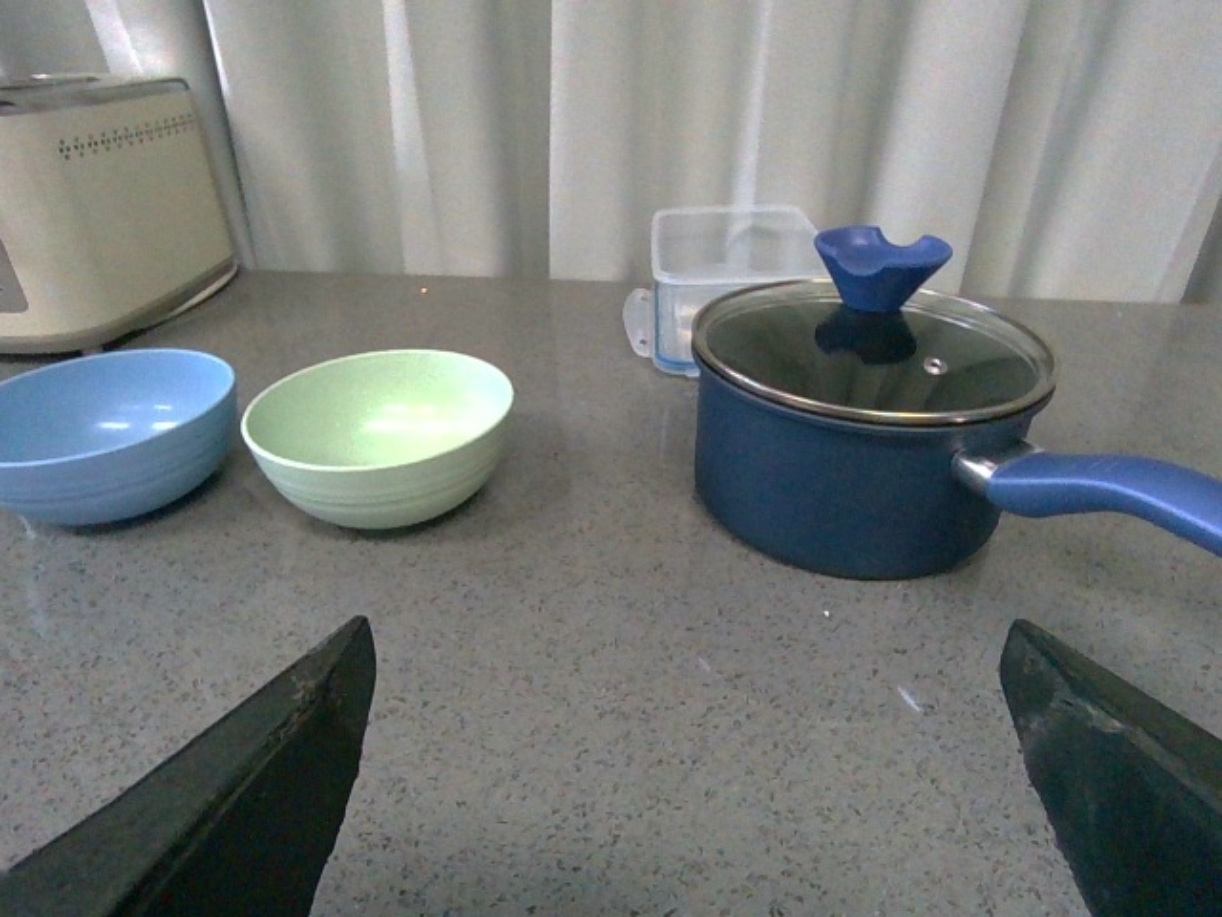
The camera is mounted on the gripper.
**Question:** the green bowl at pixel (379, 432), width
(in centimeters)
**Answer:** 12.2 centimeters

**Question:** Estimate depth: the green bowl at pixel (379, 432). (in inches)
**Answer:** 17.4 inches

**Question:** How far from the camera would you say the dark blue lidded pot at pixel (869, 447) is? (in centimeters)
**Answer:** 30.9 centimeters

